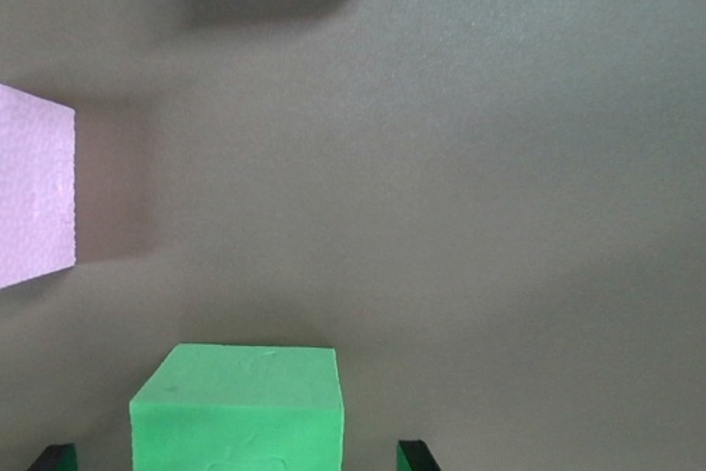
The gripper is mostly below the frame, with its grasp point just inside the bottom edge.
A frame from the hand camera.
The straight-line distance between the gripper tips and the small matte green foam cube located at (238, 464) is 1.0 cm.
